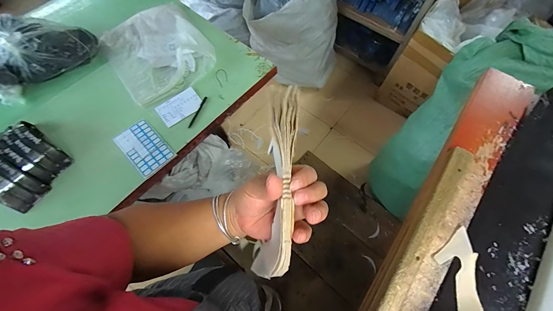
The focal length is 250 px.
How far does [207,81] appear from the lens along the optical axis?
0.96 meters

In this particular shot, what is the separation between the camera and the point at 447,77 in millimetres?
911

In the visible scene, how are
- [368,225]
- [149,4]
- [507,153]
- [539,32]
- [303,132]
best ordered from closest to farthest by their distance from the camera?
[507,153] → [539,32] → [149,4] → [368,225] → [303,132]

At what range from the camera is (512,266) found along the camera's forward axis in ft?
1.51

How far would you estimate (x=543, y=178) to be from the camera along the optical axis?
522mm

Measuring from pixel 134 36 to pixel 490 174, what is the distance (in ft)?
4.00

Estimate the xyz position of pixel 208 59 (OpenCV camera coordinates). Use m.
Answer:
(-0.263, -0.370, 0.958)

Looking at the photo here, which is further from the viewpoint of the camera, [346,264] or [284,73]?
[284,73]

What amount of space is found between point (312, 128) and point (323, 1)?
2.477 ft

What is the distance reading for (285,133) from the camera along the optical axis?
0.895ft

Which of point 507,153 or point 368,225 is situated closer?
point 507,153

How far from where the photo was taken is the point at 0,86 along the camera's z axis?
81.8 centimetres

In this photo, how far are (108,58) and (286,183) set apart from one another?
105.8 centimetres

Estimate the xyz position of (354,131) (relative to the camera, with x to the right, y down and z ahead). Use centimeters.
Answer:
(64.9, -20.0, 206.7)

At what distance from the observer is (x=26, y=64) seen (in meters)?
0.83

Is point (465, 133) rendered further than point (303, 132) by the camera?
No

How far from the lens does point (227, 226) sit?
1.038ft

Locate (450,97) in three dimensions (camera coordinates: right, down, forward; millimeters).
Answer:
(639, -214, 909)

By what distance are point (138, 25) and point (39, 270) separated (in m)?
1.11

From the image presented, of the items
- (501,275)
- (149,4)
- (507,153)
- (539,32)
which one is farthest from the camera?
(149,4)

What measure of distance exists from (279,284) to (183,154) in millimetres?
780

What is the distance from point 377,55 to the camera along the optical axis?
5.544 feet

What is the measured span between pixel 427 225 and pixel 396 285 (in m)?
0.12
